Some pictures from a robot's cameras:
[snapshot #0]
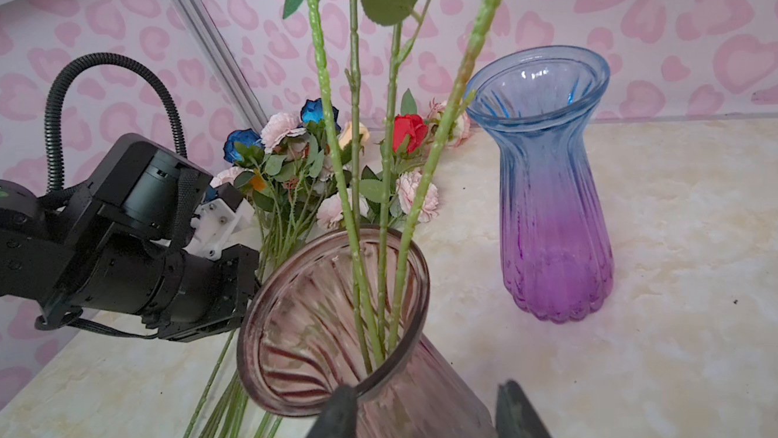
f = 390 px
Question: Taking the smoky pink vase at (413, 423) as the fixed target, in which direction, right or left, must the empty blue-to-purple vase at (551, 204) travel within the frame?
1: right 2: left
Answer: 2

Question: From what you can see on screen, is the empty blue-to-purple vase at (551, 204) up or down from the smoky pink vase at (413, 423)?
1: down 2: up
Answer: 2

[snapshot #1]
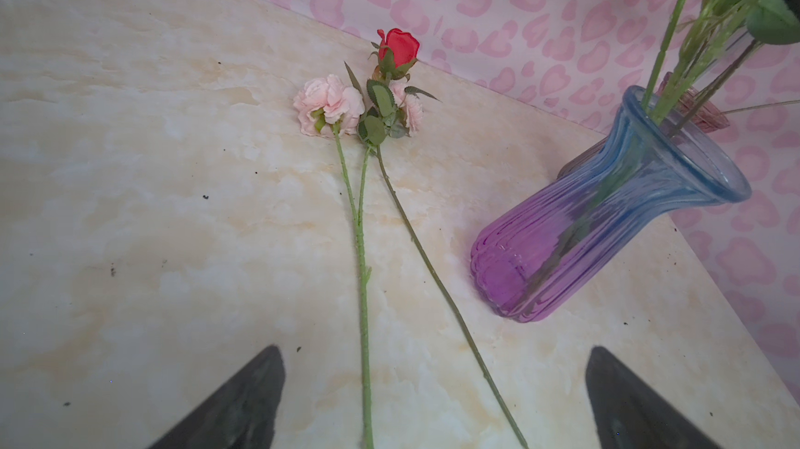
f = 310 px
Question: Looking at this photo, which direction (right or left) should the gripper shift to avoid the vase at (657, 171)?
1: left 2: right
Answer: 1

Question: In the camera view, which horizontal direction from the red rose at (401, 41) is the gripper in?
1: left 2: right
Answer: 2

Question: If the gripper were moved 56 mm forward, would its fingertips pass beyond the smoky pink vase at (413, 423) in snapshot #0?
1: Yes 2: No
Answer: 2

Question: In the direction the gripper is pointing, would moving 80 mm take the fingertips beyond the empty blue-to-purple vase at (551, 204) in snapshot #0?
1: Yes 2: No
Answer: 2

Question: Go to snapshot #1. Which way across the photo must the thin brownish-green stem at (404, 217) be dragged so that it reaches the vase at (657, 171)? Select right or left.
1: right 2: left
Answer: 1

